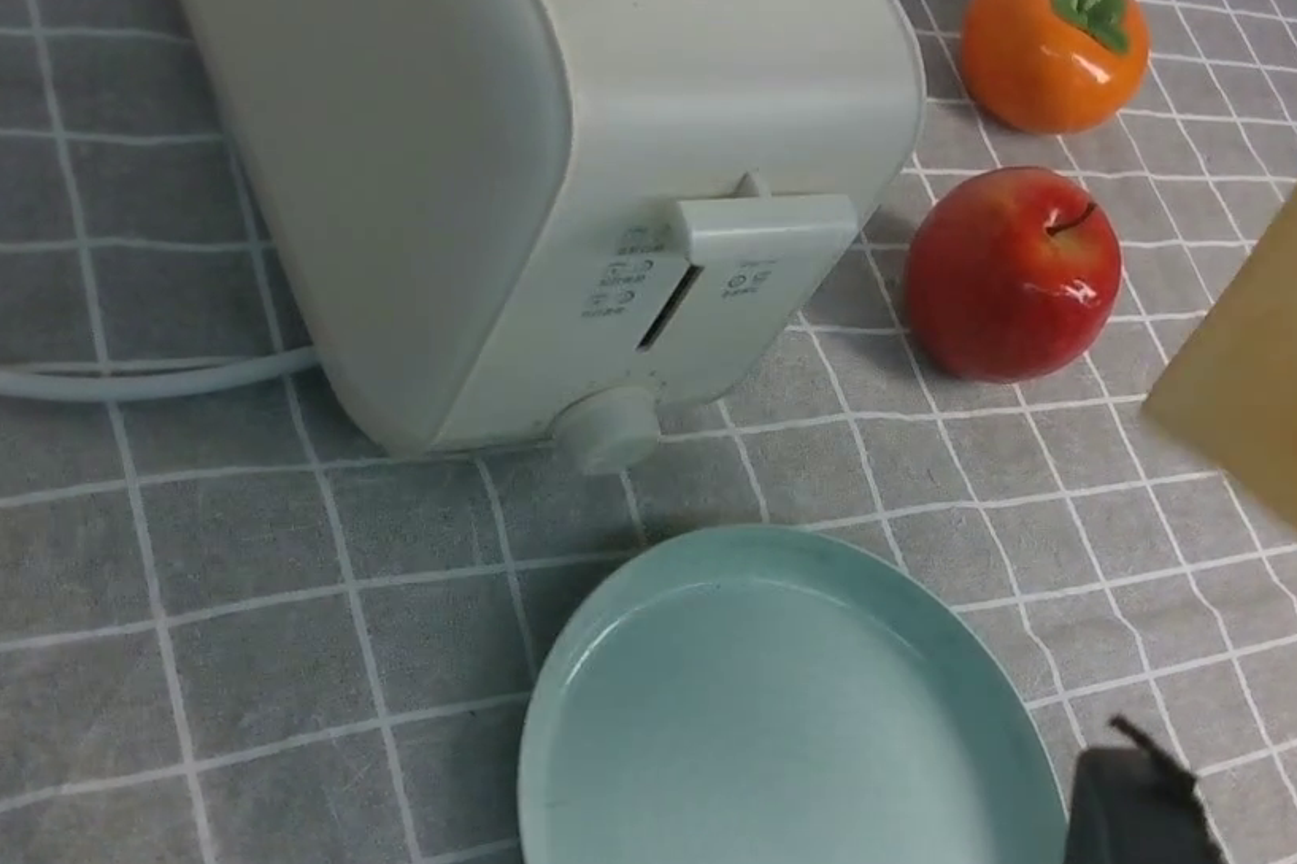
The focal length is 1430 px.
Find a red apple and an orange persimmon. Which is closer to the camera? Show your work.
Red apple: pixel (1012, 270), depth ≈ 51.5 cm
Orange persimmon: pixel (1051, 38), depth ≈ 61.4 cm
Depths: 51.5 < 61.4
Answer: red apple
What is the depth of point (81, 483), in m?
0.380
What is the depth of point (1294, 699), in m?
0.578
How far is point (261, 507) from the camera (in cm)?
39.8
